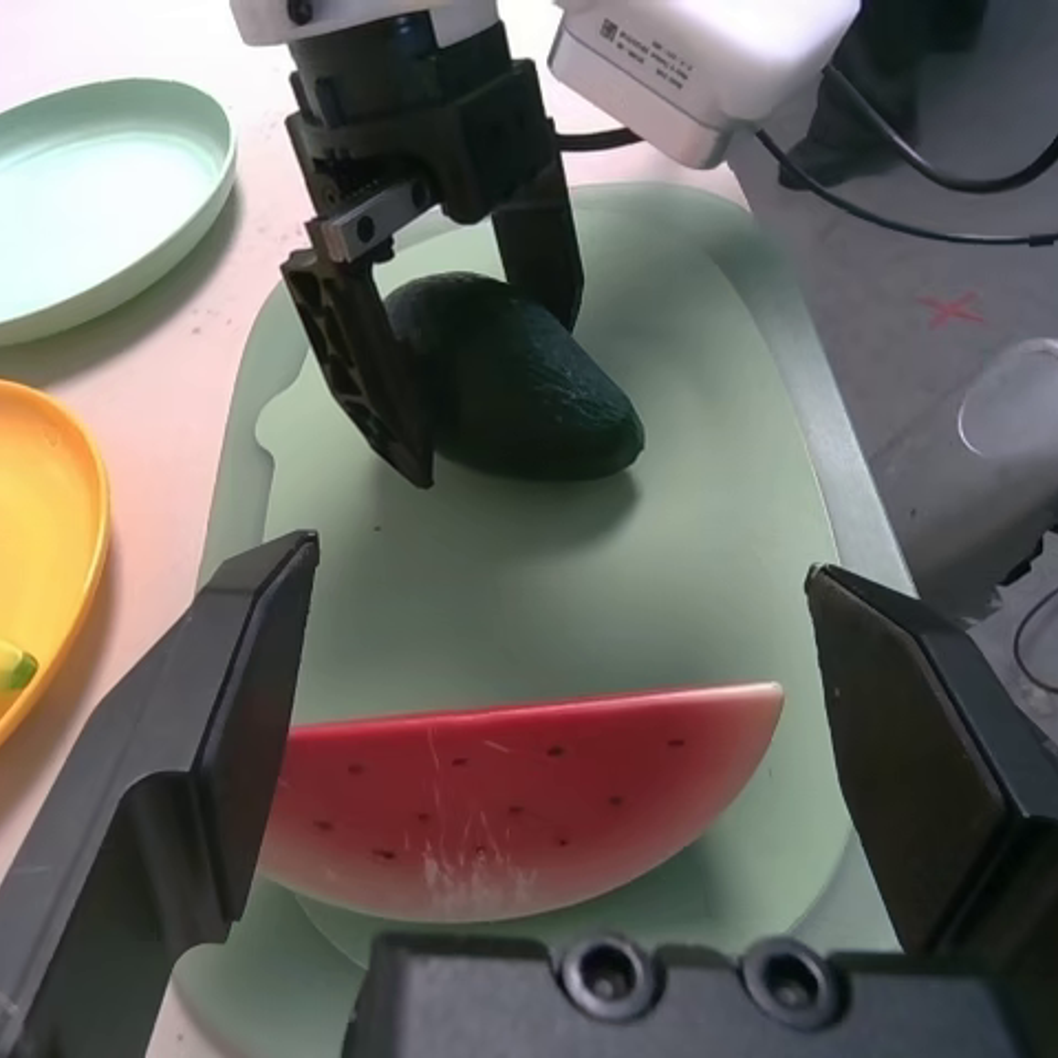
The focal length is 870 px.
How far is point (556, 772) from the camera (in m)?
0.161
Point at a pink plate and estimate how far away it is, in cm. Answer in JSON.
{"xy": [521, 810], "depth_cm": 16.6}
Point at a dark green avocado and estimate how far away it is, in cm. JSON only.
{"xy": [525, 406], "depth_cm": 23.7}
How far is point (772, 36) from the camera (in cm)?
16.5
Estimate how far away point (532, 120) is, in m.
0.229
